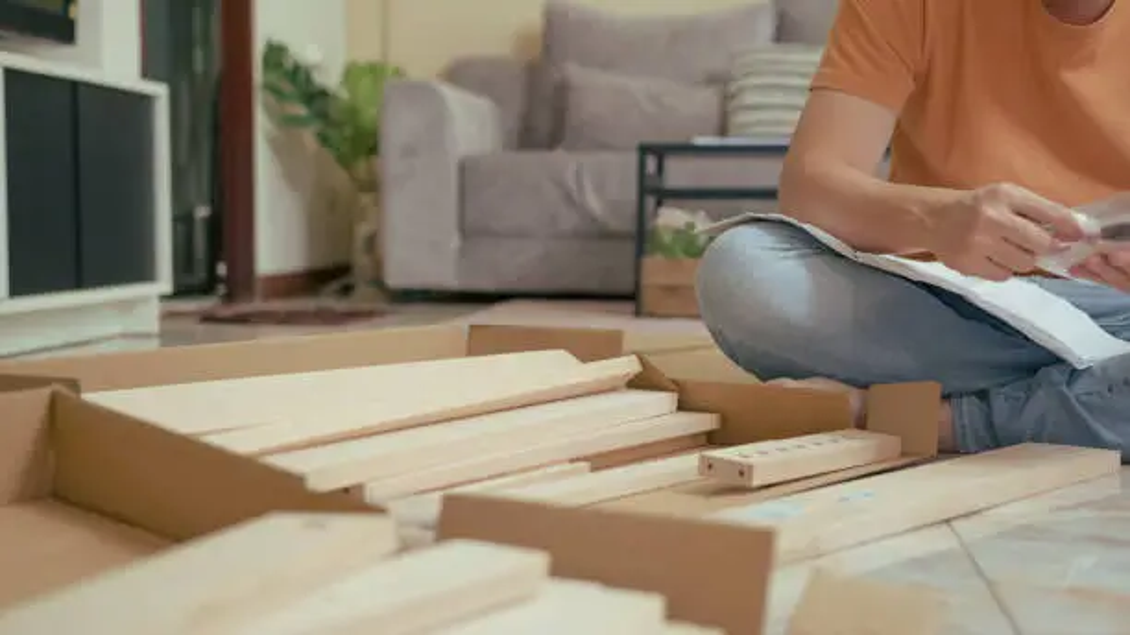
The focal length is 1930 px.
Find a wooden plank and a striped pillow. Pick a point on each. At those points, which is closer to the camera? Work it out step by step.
Wooden plank: pixel (309, 392), depth ≈ 204.7 cm
Striped pillow: pixel (769, 89), depth ≈ 429.6 cm
Comparison: 204.7 < 429.6
Closer to the camera: wooden plank
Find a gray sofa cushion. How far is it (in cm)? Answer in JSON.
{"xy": [584, 192], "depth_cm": 425.0}
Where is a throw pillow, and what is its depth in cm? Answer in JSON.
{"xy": [634, 109], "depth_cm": 448.3}
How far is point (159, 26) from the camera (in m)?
4.184
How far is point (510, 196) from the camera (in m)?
4.250
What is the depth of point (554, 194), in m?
4.259
